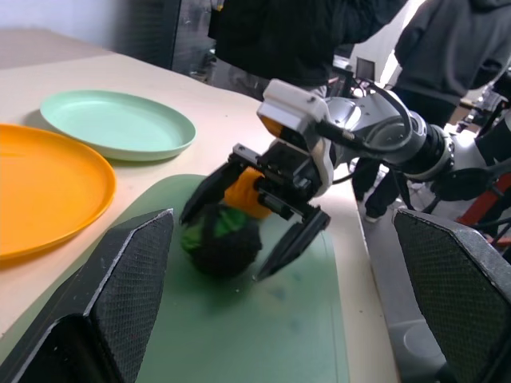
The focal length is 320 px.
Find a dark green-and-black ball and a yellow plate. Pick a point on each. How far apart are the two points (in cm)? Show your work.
Dark green-and-black ball: at (220, 239), depth ≈ 23.3 cm
Yellow plate: at (57, 183), depth ≈ 30.1 cm
Difference in the image plane ≈ 17.1 cm
Depth difference = 30.1 - 23.3 = 6.8 cm
Distance = √(difference in the image plane² + depth difference²) = √(17.1² + 6.8²) = 18.4 cm
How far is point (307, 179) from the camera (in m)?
0.261
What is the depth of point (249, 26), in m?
0.932
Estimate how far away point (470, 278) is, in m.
0.067
